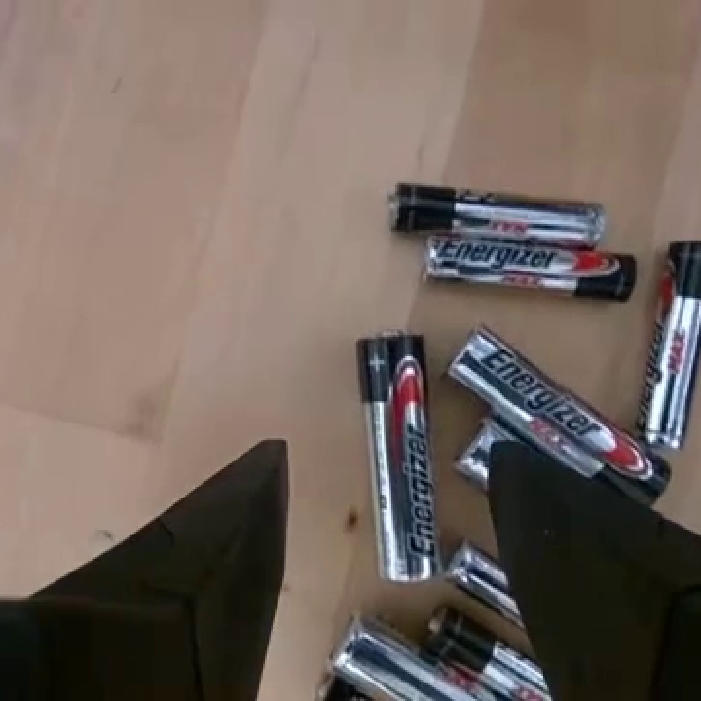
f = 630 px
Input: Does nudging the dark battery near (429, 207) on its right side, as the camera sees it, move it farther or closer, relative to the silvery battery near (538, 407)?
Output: Farther
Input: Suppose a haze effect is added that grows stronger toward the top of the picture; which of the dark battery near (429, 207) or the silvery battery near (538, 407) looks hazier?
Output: The dark battery
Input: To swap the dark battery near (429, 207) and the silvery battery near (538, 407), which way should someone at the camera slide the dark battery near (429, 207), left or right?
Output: Right
